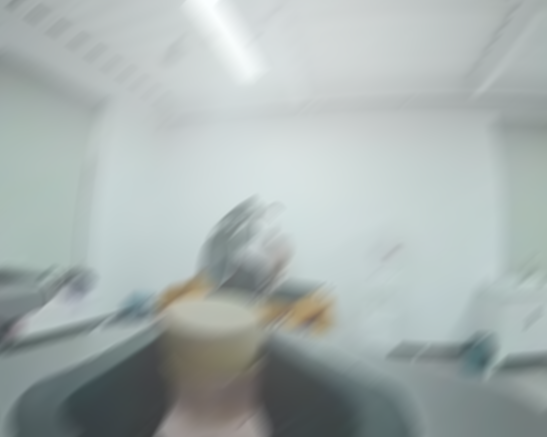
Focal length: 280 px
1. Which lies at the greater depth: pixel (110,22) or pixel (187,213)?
Pixel (187,213).
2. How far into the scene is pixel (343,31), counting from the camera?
Roughly 2.11 m.
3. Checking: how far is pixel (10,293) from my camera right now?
Roughly 0.16 m.
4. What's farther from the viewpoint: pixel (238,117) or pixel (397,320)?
Pixel (238,117).
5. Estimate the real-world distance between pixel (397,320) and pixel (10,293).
Roughly 3.28 m.
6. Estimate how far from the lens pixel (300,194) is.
Roughly 3.20 m.
